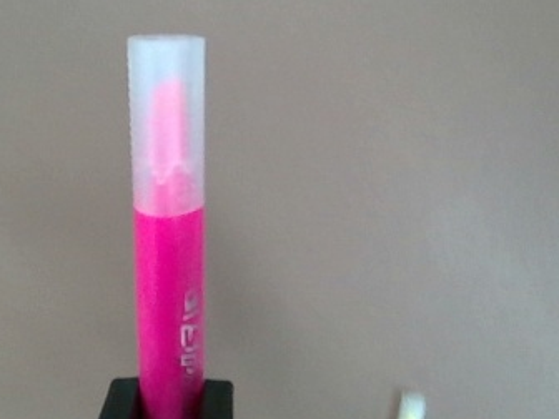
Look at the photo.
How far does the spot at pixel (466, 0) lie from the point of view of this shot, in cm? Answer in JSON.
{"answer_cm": 37.8}
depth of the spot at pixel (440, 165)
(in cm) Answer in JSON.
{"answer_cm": 40.3}
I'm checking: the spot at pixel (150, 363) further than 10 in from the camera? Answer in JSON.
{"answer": false}
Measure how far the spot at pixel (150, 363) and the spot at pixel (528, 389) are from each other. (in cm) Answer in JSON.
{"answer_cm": 38.2}
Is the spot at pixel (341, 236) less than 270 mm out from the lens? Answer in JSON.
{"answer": false}
